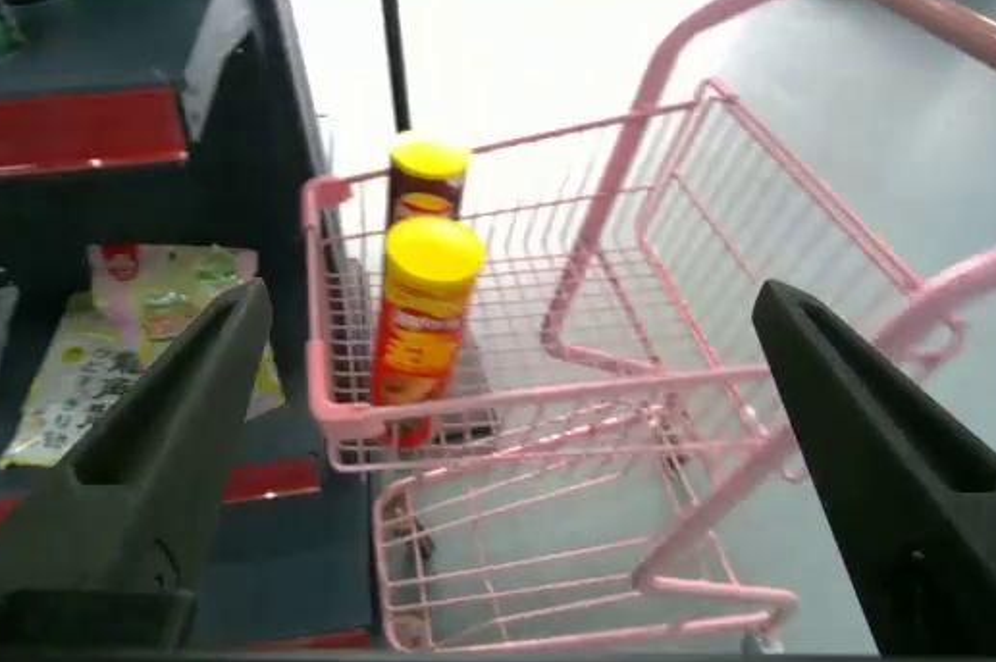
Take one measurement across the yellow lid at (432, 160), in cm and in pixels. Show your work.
Real size ≈ 6.3 cm
Edge pixels: (394, 147), (465, 171)
Size in the image = sqrt((465 - 394)^2 + (171 - 147)^2) = 75 px
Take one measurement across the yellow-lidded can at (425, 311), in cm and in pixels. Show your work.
Real size ≈ 5.9 cm
Edge pixels: (381, 307), (465, 316)
Size in the image = sqrt((465 - 381)^2 + (316 - 307)^2) = 84 px
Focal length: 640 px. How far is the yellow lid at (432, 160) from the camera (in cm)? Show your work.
Depth = focal length * real size / size in the image = 640 * 6.3 / 75 = 53.8 cm
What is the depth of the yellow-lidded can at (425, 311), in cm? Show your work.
Depth = focal length * real size / size in the image = 640 * 5.9 / 84 = 45.0 cm
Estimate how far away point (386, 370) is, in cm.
49.1
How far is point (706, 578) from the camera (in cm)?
106.1
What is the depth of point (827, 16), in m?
2.68
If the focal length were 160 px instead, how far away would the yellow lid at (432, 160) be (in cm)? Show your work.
Depth = focal length * real size / size in the image = 160 * 6.3 / 75 = 13.4 cm
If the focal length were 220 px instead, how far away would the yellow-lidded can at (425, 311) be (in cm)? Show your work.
Depth = focal length * real size / size in the image = 220 * 5.9 / 84 = 15.5 cm
